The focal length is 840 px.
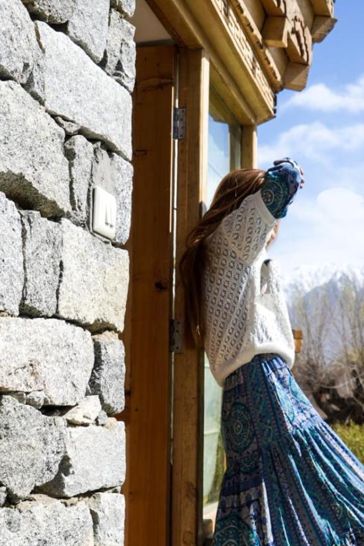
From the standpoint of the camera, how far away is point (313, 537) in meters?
2.88

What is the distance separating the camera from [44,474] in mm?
1789

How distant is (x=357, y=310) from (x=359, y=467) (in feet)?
40.0

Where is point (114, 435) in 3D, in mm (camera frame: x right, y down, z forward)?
(-173, 417, 2147)

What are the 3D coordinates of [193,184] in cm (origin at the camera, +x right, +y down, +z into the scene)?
(5, -35, 340)

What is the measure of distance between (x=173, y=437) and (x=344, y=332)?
12.1m

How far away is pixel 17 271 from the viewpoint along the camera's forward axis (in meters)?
1.71

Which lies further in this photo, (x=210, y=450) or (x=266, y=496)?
(x=210, y=450)

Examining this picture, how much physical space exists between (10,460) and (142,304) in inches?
67.7

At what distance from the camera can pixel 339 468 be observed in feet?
9.71

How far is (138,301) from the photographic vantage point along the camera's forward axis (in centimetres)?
335

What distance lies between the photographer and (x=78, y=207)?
200 cm

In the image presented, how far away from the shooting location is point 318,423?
3055 millimetres

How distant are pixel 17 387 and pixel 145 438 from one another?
1617 mm

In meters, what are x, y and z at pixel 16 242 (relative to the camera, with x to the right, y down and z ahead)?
(-0.33, -0.06, 1.71)

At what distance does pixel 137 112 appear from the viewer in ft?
11.5

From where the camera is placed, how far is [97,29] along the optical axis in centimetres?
214

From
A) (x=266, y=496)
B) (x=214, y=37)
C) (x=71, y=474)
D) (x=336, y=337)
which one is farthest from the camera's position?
(x=336, y=337)

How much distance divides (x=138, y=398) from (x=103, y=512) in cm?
124

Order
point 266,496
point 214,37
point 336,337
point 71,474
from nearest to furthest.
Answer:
point 71,474, point 266,496, point 214,37, point 336,337

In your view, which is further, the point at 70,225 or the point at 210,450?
the point at 210,450

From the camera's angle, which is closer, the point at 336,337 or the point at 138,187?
the point at 138,187

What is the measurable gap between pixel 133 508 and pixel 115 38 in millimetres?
1785
